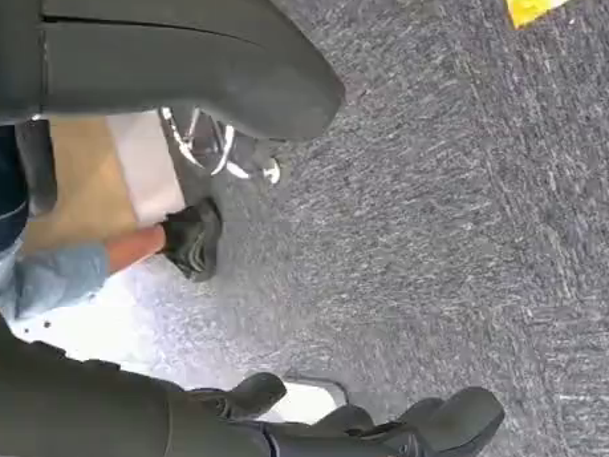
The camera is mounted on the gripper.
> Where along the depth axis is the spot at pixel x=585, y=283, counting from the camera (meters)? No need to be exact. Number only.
0.64
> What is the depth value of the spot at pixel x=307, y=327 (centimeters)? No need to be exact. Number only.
119
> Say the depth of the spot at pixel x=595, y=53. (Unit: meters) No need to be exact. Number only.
0.59
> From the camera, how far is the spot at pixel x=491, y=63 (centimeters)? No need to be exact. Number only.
70
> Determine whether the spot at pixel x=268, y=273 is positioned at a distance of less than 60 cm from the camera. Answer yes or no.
no
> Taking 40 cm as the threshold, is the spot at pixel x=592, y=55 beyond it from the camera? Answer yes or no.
yes
